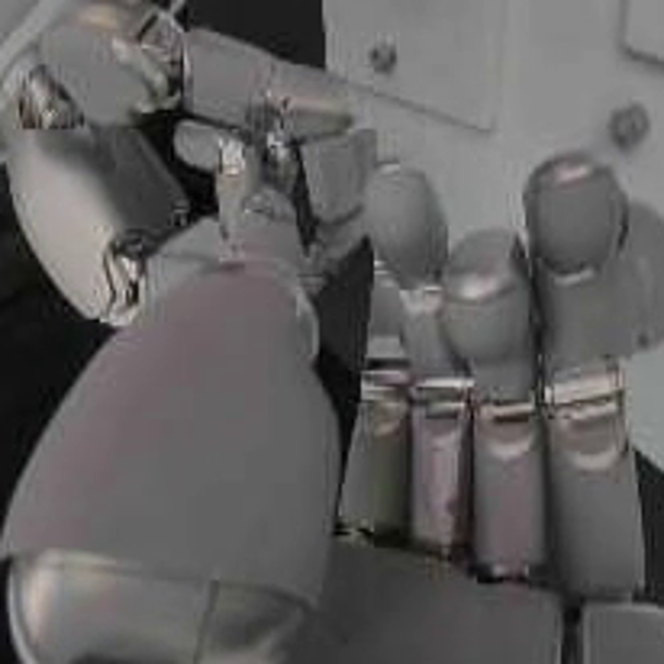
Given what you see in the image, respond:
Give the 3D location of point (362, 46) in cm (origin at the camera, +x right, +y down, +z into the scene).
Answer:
(2.1, -15.4, 26.8)

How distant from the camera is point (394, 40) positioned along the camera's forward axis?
243 millimetres

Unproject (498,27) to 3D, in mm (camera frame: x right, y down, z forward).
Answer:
(85, -123, 190)

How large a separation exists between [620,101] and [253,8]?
0.37m

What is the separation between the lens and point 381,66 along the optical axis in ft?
0.81

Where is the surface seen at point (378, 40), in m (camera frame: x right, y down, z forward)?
(0.030, -0.150, 0.254)

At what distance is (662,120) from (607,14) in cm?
4.5

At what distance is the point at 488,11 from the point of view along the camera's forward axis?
0.18 m

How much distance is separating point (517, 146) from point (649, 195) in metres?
0.08

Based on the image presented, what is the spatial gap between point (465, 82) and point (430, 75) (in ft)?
0.08

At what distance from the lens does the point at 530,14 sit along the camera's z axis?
0.586ft

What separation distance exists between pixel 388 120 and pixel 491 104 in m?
0.10

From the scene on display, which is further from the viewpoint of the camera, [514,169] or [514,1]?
[514,169]

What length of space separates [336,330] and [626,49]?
1.311ft

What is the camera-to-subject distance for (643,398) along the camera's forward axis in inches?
7.96

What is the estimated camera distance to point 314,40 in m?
0.34

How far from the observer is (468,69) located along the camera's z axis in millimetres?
211

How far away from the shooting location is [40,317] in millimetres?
1373

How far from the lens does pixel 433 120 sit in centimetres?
26.0
